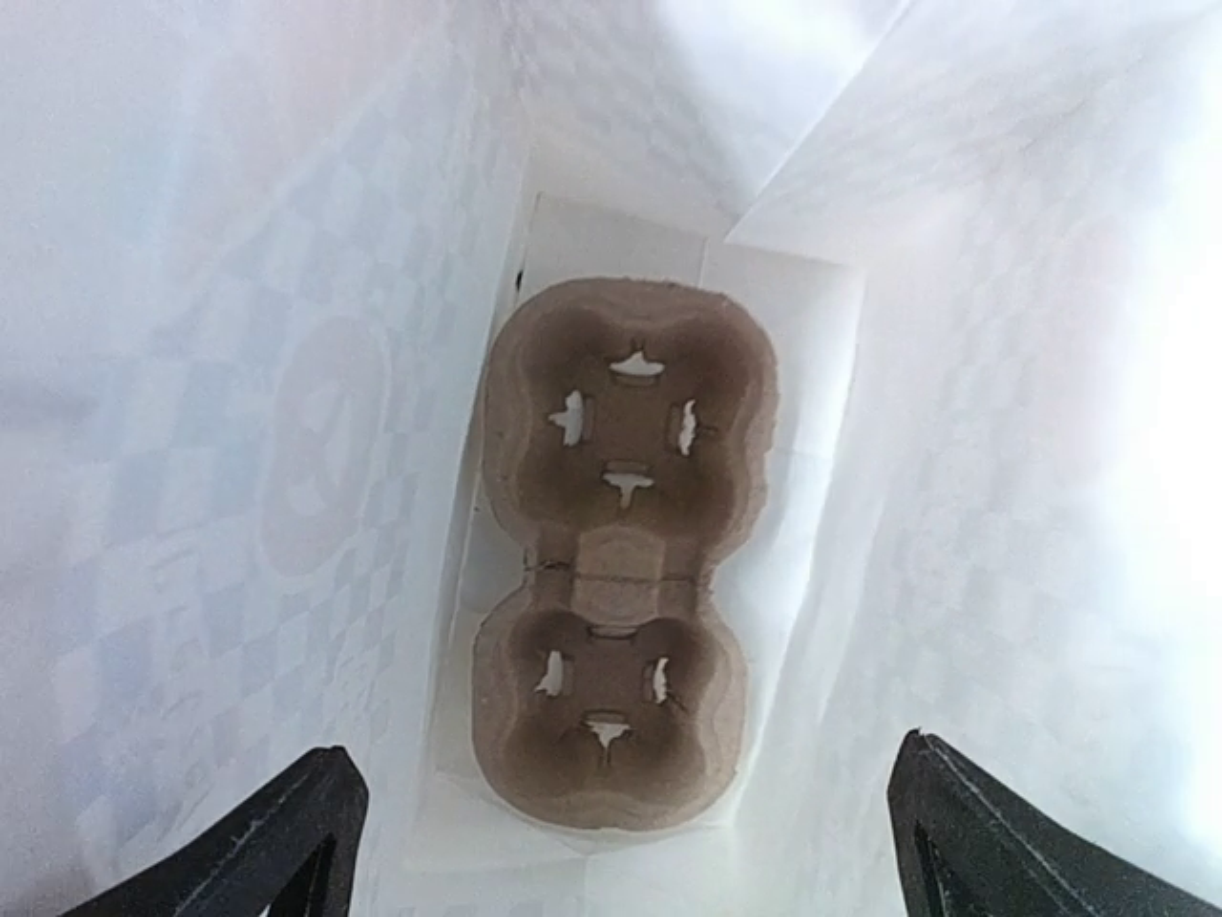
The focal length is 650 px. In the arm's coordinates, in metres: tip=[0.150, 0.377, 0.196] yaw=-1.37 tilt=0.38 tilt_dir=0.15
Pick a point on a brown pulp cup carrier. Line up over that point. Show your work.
Brown pulp cup carrier: pixel (631, 396)
Where the gripper would land: (612, 574)
Offset right in the image ~ 0.010 m
Offset up in the image ~ 0.066 m
Image right, in the arm's axes = (cos(yaw), sin(yaw)) = (cos(-1.37), sin(-1.37)) = (0.199, -0.980)
Image up, in the arm's axes = (-sin(yaw), cos(yaw)) = (0.980, 0.199)
Move = offset right * image right + offset up * image up = 0.010 * (0.199, -0.980) + 0.066 * (0.980, 0.199) = (0.067, 0.003) m
New position = tip + move = (0.150, 0.377) + (0.067, 0.003) = (0.217, 0.380) m
Distance to move = sqrt(0.067**2 + 0.003**2) = 0.067 m
Lined up to begin with (within 0.02 m)? 0.067 >= 0.02, so no
